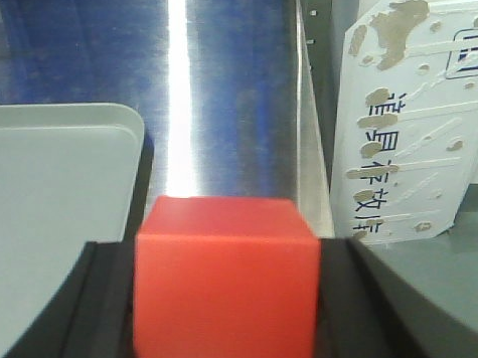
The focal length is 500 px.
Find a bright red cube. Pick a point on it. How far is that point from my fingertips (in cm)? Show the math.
Where the fingertips would meet: pixel (221, 266), depth ≈ 12.0 cm
Bright red cube: pixel (226, 282), depth ≈ 8.6 cm
Ahead = object depth - fingertip depth = 8.6 - 12.0 = -3.4 cm
Right of the fingertips ≈ 0.1 cm
Down from the fingertips ≈ -0.6 cm
Distance = √(ahead² + right² + down²) = √((-3.4)² + 0.1² + (-0.6)²) = 3.5 cm
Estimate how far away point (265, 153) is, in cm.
35.8
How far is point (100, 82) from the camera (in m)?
0.43
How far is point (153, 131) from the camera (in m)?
0.39
